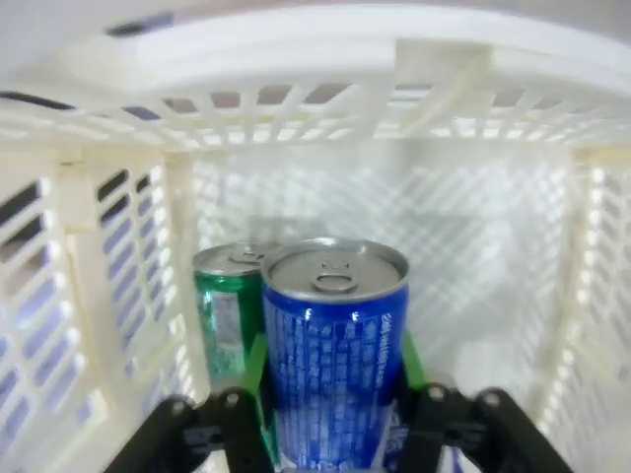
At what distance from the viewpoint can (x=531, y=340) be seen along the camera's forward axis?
189 millimetres

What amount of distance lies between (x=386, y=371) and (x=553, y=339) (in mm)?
147

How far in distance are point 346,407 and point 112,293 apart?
10.7cm

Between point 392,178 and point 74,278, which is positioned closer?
point 74,278

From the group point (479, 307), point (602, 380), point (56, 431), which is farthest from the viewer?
point (479, 307)

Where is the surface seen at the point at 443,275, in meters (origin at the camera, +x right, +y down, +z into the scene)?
(0.070, 0.018, 0.186)

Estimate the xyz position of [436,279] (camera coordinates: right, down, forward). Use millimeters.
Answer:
(66, 20, 187)

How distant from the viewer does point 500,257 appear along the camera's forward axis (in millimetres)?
179

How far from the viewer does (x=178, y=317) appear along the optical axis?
0.197 m

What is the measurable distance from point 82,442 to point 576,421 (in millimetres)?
244

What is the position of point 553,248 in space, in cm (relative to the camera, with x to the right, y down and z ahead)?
(13.7, 0.4, 17.3)

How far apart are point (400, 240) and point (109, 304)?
0.474 ft

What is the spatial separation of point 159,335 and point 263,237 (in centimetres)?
7.8

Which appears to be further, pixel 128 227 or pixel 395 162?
pixel 395 162

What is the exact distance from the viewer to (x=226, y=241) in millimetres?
197

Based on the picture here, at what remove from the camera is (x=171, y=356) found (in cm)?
18.5

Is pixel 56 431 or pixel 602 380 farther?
pixel 602 380

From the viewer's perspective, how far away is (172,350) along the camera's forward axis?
0.612 ft

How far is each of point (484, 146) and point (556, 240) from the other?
0.231 ft

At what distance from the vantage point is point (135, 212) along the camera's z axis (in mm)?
155

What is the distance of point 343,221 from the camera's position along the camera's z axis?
0.186m

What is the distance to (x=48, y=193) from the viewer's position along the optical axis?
0.099m

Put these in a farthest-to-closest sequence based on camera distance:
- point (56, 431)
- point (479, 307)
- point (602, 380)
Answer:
point (479, 307) > point (602, 380) > point (56, 431)
